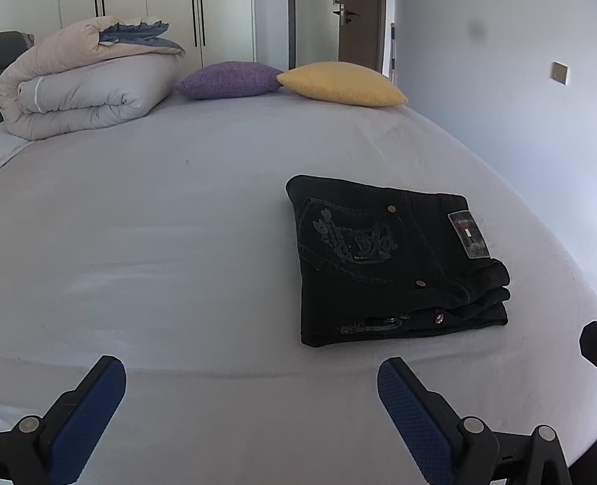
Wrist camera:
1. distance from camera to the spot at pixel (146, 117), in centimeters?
90.8 centimeters
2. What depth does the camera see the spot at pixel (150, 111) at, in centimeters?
96.7 centimeters
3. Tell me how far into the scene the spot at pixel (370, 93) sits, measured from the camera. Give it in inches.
38.2 inches
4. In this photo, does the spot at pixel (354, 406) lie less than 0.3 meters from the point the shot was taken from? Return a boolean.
true
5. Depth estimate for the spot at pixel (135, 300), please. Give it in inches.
12.2 inches
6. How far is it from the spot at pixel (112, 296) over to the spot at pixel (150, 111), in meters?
0.909 meters
